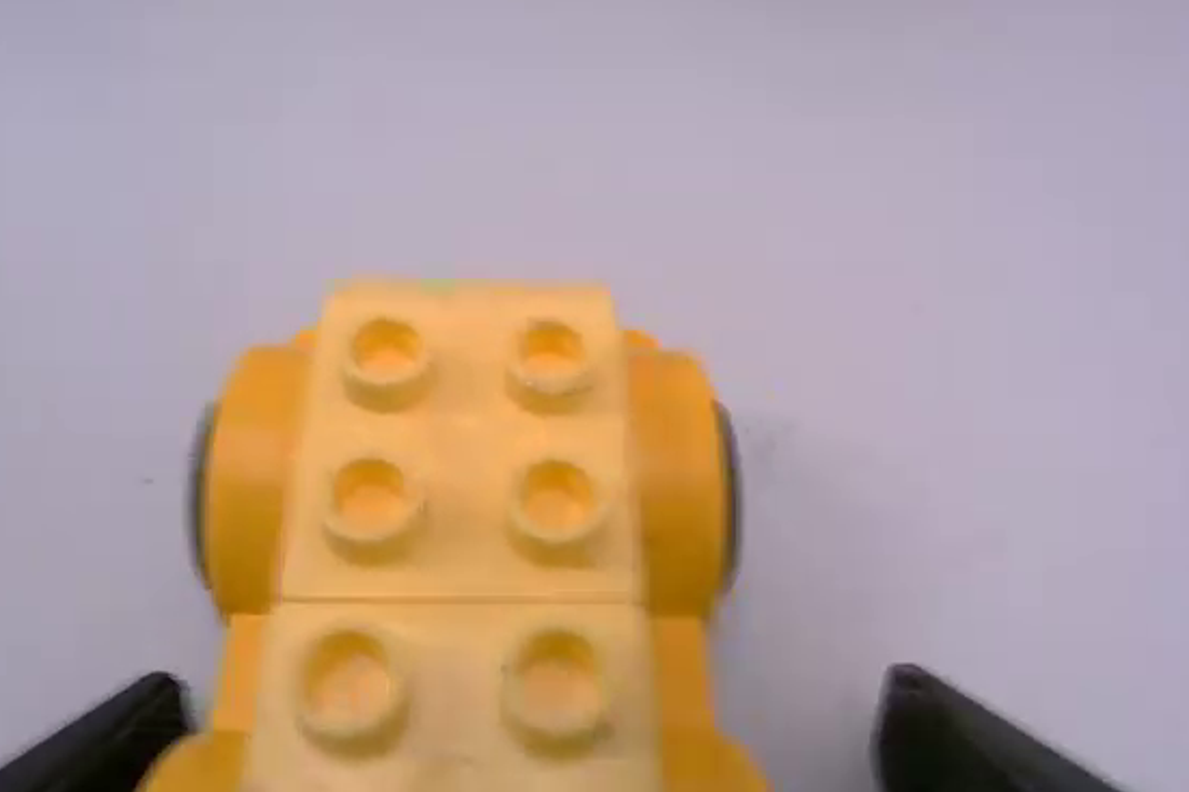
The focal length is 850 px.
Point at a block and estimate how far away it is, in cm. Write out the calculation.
Position in the image: (454, 756)
Endpoints: (247, 759), (657, 759)
Size in pixels = 657 - 247 = 410 px
True size ~ 3.1 cm
Depth = focal length * true size / size in pixels = 850 * 3.1 / 410 = 6.4 cm
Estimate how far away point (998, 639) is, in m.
0.112
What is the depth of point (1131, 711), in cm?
10.7
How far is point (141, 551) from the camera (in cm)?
11.4
